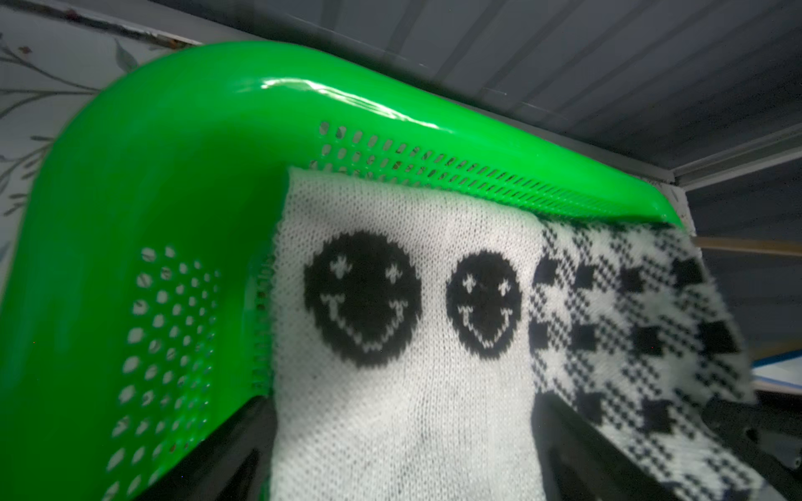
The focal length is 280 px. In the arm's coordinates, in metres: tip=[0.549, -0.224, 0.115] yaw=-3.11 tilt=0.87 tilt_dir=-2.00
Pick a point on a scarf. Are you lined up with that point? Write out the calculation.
Scarf: at (412, 217)
Where the gripper would land, going straight down: (366, 392)
Error right in the image ≈ 0.024 m
Error up in the image ≈ 0.080 m
Image right, in the arm's axes = (cos(yaw), sin(yaw)) = (cos(-3.11), sin(-3.11)) = (-1.000, -0.032)
Image up, in the arm's axes = (-sin(yaw), cos(yaw)) = (0.032, -1.000)
Move = error right × image right + error up × image up = 0.024 × (-1.000, -0.032) + 0.080 × (0.032, -1.000) = (-0.021, -0.081) m
New position = tip + move = (0.549, -0.224) + (-0.021, -0.081) = (0.528, -0.305) m
Distance to move = √((-0.021)² + (-0.081)²) = 0.084 m
Lined up (within 0.02 m)? 0.084 ≥ 0.02, so no
